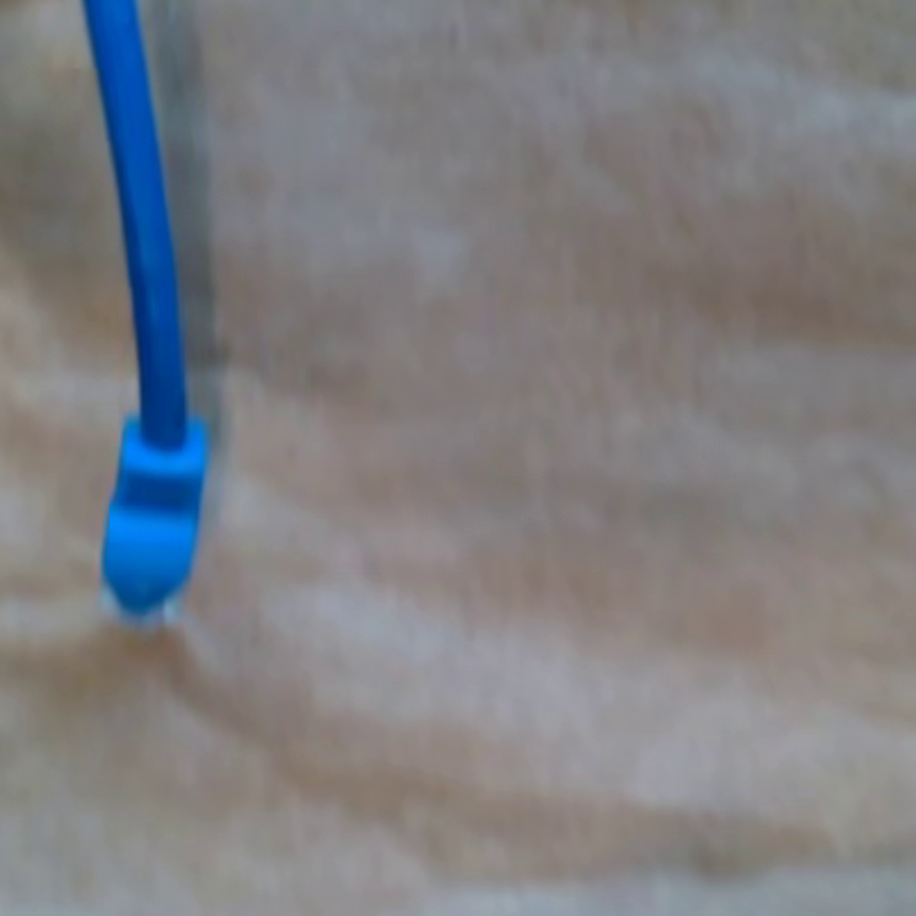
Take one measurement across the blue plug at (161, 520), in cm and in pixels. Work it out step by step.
True size: about 1.3 cm
Edge pixels: (107, 513), (197, 526)
Size in pixels = sqrt((197 - 107)^2 + (526 - 513)^2) = 91 px
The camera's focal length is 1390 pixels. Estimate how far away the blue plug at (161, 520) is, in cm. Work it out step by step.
Depth = focal length * true size / size in pixels = 1390 * 1.3 / 91 = 19.9 cm
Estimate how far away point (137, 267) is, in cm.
18.6
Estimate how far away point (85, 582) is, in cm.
21.6
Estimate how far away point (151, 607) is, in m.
0.209
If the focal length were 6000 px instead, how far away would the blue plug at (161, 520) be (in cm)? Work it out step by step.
Depth = focal length * true size / size in pixels = 6000 * 1.3 / 91 = 85.7 cm
